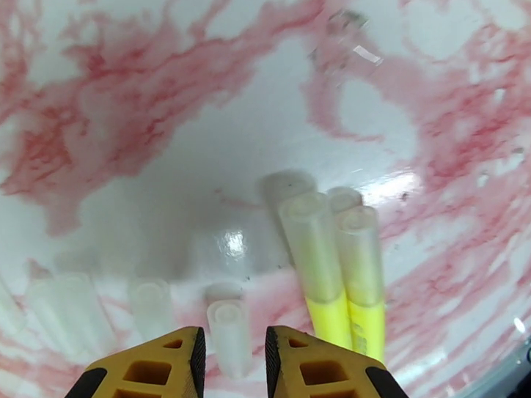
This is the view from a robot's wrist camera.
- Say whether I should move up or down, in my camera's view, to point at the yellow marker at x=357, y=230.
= up
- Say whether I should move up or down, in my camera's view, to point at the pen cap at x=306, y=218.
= up
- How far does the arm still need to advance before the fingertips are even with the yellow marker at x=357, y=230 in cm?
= 1.7
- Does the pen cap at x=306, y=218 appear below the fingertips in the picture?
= no
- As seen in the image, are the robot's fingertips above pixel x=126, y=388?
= yes
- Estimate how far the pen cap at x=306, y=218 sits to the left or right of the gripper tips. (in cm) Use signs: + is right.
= 1.9
